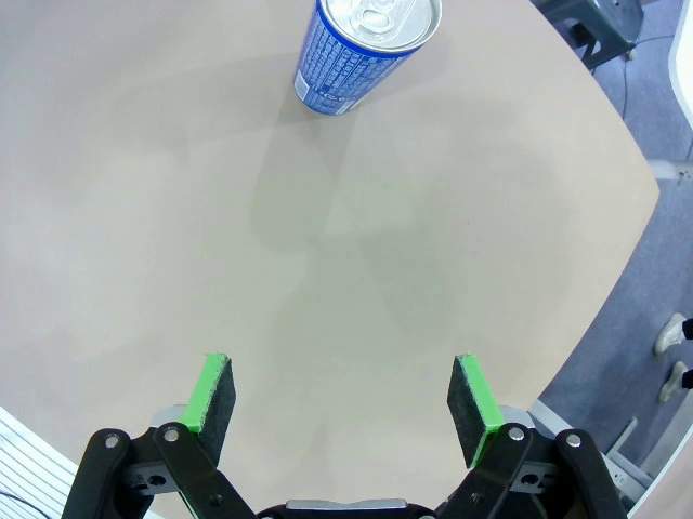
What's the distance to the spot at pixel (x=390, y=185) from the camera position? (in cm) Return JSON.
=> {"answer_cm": 28.1}
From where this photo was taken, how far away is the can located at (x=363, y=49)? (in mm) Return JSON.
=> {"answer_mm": 141}
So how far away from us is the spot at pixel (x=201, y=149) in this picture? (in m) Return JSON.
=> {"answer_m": 0.249}
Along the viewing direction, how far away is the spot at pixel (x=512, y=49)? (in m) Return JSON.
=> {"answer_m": 0.279}
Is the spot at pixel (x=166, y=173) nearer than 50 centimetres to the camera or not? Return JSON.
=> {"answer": true}
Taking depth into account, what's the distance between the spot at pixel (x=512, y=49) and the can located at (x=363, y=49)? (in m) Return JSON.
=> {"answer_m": 0.218}
